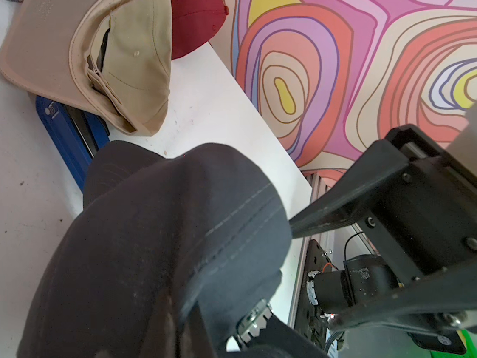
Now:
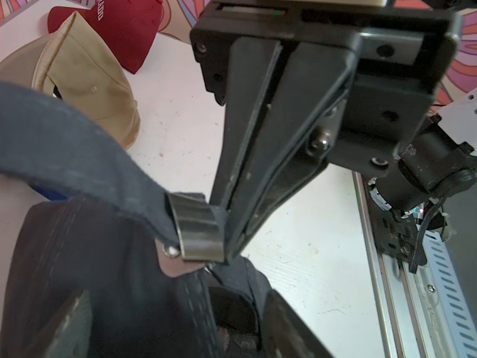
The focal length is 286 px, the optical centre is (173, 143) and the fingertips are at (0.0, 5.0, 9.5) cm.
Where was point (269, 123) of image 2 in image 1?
[435, 279]
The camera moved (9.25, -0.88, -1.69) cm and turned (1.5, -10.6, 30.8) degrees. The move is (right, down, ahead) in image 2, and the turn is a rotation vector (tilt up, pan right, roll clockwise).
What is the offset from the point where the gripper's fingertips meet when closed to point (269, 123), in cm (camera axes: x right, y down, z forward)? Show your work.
Same point in image 1: (435, 279)
Lens distortion: small
Corrected for the turn = (435, 279) rotated by (-1.5, 10.6, -30.8) degrees = (603, 113)
Shift in x = 603 - 269 = 334 px
Pixels from centre = 603 - 173 = 430 px
Depth = (focal length * move right - pixels from centre * move ahead) / shift = (286 * 9.25 - 430 * (-1.69)) / 334 = (2645.5 - (-726.7)) / 334 = 3372.2 / 334 = 10.1 cm
Right of the camera = (x - centre x) * depth / focal length = (269 - 173) * 10.1 / 286 = 3.4 cm
Down from the camera = (y - centre y) * depth / focal length = (123 - 143) * 10.1 / 286 = -0.7 cm
Offset = (right, down, depth) - fingertips = (3.4, -0.7, 10.1) - (0.0, 5.0, 9.5) = (3.4, -5.7, 0.6) cm
Between the fingers? no
